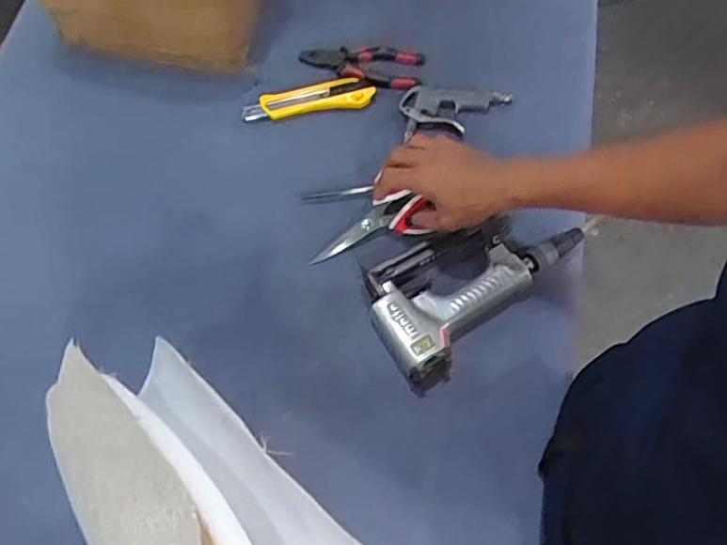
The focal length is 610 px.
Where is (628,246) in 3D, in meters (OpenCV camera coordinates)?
(0.635, -0.062, 1.450)

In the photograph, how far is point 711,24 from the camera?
1666 mm

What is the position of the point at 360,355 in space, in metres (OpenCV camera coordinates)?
(-0.003, 0.088, 0.641)

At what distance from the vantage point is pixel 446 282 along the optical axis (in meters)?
0.670

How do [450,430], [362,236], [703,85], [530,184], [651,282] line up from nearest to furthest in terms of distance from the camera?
[530,184] < [450,430] < [362,236] < [651,282] < [703,85]

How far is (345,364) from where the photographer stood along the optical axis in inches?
25.16

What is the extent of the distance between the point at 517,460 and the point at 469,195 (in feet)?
0.922

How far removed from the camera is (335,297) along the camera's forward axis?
667 mm

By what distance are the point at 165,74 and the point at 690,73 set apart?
4.862ft

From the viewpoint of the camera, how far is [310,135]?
0.721m

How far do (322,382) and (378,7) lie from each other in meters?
0.470

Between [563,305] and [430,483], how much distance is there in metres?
0.247

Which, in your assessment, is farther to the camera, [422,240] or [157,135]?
[157,135]

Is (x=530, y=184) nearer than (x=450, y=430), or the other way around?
(x=530, y=184)

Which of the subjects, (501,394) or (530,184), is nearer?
(530,184)

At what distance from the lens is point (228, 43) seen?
72.0 centimetres

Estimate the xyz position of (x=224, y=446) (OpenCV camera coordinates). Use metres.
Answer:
(-0.094, 0.118, 0.409)

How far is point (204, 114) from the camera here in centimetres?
72.7

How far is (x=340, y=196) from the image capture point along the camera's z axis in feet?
2.274

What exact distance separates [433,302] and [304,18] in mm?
380

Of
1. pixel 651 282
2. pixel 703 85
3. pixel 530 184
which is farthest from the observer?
pixel 703 85

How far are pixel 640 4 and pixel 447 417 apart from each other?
1.476 meters

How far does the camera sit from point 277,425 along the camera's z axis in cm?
60.6
